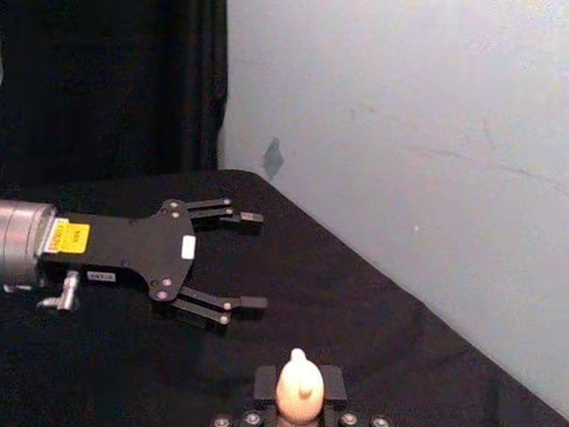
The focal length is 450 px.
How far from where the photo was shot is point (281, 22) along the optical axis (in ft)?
2.284

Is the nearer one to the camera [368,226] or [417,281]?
[417,281]

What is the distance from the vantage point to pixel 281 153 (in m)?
0.752

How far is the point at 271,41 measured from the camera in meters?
0.728

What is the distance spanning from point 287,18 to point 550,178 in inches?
17.89

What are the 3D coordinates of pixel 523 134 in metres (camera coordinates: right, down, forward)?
(0.202, -0.067, 0.386)

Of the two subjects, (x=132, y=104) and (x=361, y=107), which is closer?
(x=361, y=107)

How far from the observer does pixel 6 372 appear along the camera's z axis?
354 millimetres

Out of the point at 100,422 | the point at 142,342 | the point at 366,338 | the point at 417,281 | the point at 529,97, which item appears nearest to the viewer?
the point at 100,422

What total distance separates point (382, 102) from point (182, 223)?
30.9 centimetres

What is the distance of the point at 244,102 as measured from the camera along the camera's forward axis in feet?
2.773

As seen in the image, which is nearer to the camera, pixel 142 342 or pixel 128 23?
pixel 142 342

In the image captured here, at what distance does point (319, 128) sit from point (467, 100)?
0.249 m

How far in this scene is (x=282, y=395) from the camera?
14.1 cm

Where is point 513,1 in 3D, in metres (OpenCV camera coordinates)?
(0.189, -0.174, 0.381)

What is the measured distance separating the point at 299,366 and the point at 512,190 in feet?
1.090

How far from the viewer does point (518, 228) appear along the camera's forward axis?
40.1 centimetres

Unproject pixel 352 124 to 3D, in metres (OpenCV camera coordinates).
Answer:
(0.086, -0.113, 0.584)

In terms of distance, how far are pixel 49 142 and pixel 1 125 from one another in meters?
0.080

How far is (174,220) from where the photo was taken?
0.323m

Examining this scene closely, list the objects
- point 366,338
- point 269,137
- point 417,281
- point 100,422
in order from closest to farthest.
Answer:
point 100,422
point 366,338
point 417,281
point 269,137

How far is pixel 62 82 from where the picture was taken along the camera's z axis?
80.6cm

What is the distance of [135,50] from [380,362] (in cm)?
71.9
